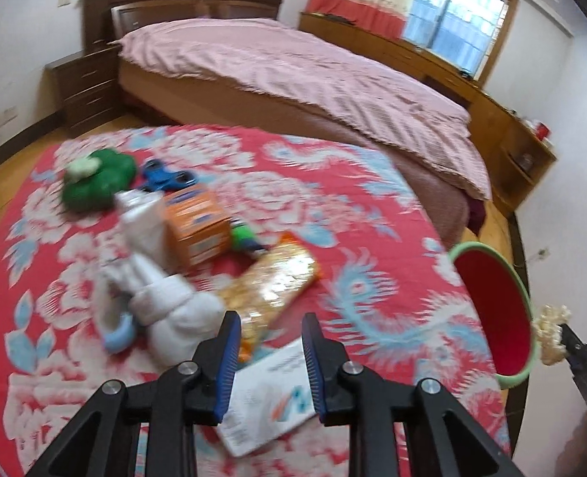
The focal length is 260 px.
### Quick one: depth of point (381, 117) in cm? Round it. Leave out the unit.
72

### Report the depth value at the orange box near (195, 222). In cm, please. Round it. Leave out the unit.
17

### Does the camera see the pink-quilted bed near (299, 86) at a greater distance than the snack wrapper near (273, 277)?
yes

